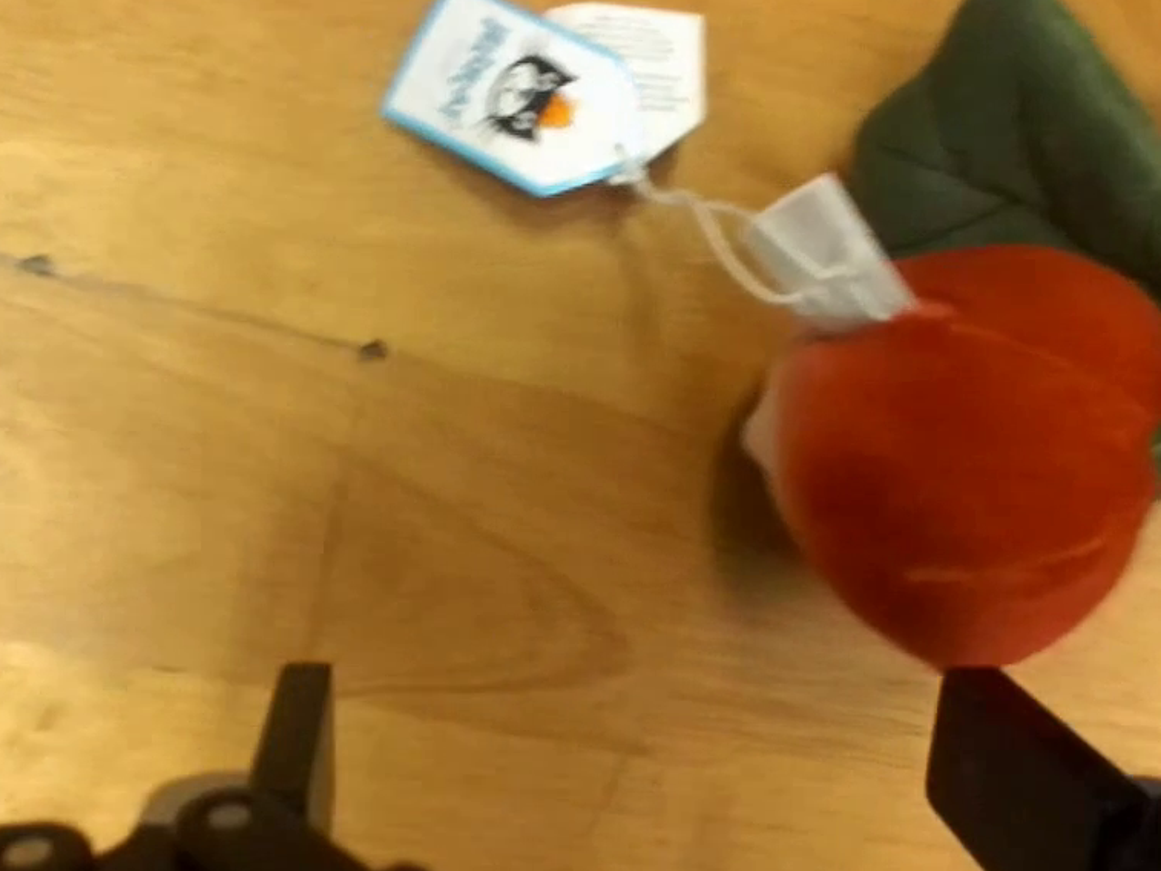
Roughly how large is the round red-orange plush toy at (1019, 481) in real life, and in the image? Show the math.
Physical size ≈ 5.4 cm
Edges: (889, 321), (1109, 592)
Size in pixels = √((1109 - 889)² + (592 - 321)²) = 349 px
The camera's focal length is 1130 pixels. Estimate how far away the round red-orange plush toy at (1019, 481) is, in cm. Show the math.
Distance from the camera = focal length · physical size / size in pixels = 1130 · 5.4 / 349 = 17.5 cm
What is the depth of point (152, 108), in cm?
22.4
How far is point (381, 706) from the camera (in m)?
0.246
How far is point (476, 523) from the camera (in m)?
0.245
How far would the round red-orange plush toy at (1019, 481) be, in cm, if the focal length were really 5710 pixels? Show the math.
Distance from the camera = focal length · physical size / size in pixels = 5710 · 5.4 / 349 = 88.3 cm
